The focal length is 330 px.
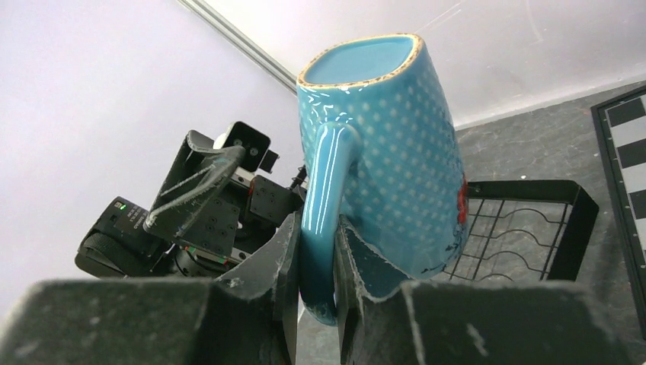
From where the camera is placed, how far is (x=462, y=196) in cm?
15.2

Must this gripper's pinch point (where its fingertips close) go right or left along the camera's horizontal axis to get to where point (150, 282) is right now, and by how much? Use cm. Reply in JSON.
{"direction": "left", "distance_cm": 1.7}

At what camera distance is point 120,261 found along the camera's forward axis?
0.275 m

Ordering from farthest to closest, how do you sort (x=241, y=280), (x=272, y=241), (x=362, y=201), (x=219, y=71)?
(x=219, y=71) > (x=362, y=201) > (x=272, y=241) > (x=241, y=280)

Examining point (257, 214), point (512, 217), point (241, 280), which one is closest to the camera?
point (241, 280)

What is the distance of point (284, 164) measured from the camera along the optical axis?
919 millimetres

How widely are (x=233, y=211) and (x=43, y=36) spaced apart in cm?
73.7

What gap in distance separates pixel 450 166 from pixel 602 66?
554mm

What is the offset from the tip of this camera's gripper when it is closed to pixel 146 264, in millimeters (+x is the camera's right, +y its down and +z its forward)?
(-149, 53, 132)

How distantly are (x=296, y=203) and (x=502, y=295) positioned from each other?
277mm

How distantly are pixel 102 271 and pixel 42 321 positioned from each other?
0.308 meters

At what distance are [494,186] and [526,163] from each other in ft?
0.316

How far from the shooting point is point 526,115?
606 mm

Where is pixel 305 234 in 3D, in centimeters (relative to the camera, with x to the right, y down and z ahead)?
(-0.6, 1.8, 11.8)

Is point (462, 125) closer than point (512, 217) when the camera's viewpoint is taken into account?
No

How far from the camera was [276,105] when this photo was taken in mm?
919

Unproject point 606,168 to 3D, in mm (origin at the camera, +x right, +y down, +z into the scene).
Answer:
(348, -19, 398)

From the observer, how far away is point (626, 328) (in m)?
0.331

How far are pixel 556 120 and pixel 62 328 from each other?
67.0 cm

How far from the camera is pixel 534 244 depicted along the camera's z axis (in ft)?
1.415

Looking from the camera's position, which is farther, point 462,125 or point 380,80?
point 462,125

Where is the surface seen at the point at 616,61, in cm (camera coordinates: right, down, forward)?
(44.2, -18.4, 49.0)

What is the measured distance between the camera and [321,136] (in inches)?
4.70

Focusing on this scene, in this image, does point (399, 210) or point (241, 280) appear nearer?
point (241, 280)

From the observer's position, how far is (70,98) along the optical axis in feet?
2.268

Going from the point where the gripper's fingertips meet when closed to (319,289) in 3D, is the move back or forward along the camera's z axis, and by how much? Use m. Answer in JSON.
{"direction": "back", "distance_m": 0.031}

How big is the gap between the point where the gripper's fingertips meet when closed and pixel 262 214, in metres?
0.135
